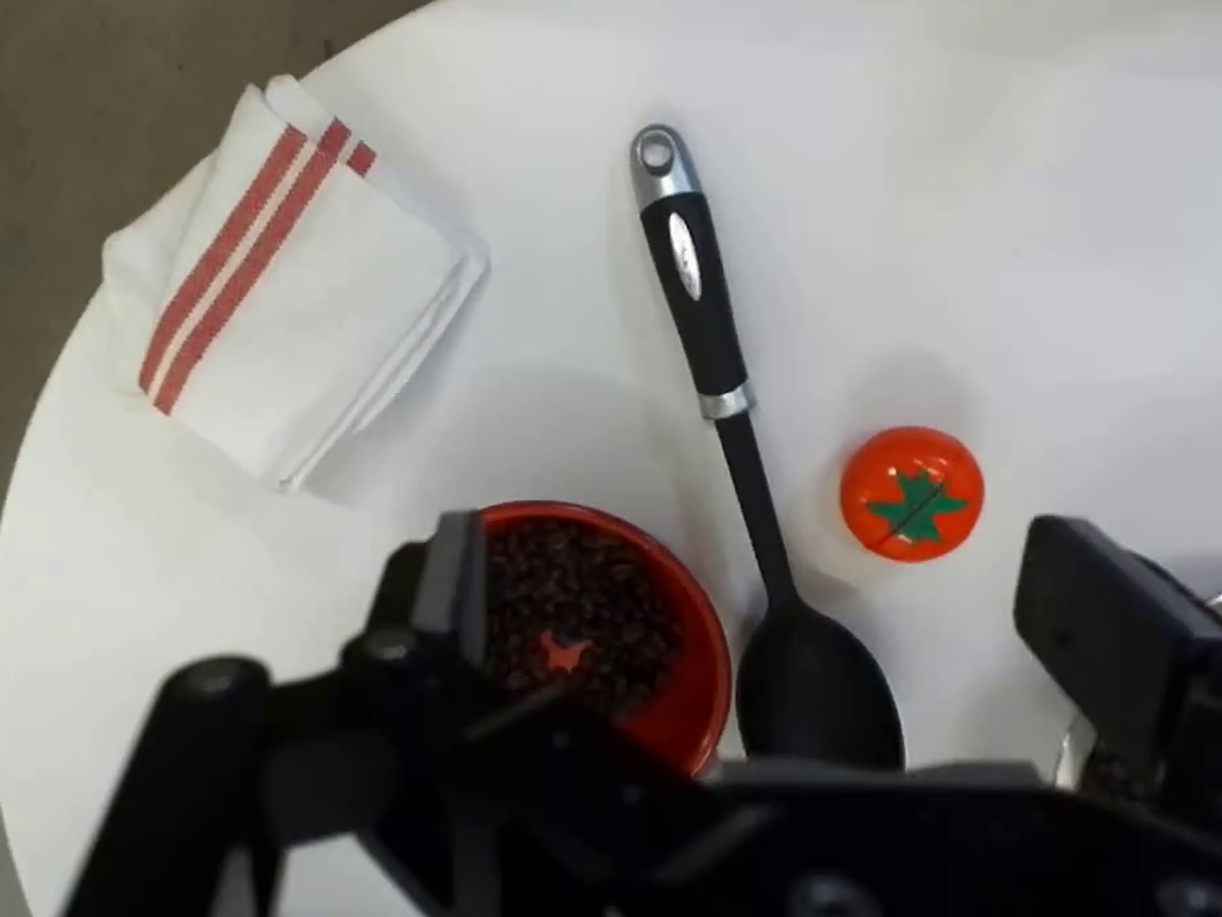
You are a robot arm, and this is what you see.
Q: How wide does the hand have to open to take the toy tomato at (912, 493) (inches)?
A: 2.3
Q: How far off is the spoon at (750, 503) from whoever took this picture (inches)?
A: 17.4
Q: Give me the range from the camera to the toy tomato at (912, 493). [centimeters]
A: 41.1
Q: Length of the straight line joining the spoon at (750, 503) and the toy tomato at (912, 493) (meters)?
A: 0.069
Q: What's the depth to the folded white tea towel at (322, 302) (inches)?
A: 17.3
